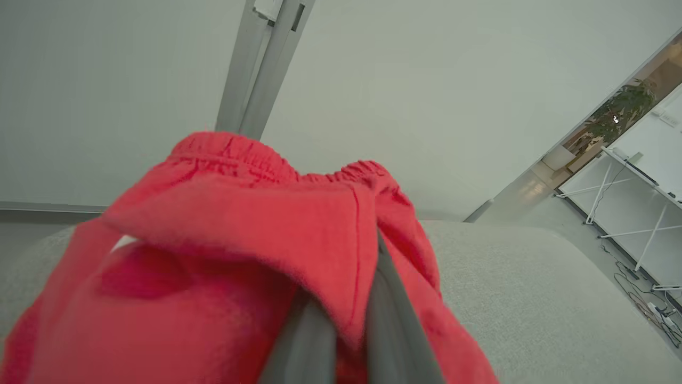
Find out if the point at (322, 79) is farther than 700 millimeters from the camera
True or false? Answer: false
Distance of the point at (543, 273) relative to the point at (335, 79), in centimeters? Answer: It's about 50.2 centimeters.
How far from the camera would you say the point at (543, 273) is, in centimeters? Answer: Approximately 45.5 centimeters.
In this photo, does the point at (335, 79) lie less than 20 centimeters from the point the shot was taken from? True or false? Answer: false
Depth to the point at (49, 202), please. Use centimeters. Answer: Estimated at 42.0 centimeters.
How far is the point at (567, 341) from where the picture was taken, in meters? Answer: Estimated at 0.332 meters.
